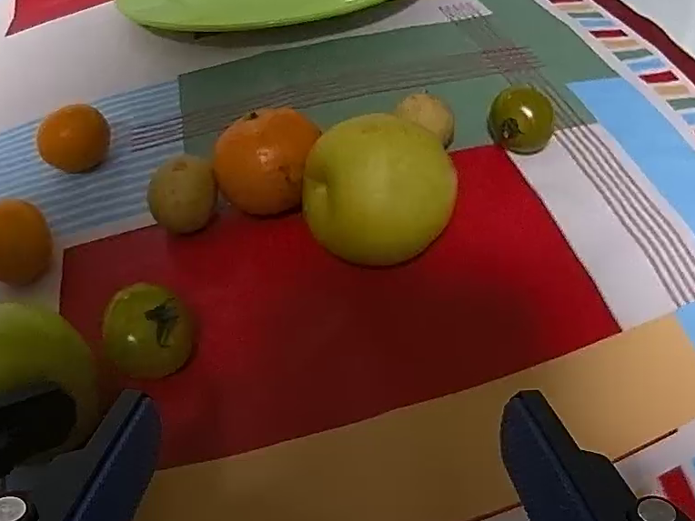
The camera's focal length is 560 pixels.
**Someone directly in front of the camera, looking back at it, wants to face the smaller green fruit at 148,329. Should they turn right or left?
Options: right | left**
right

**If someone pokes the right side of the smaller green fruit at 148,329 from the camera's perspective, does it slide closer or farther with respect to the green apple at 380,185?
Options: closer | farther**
farther

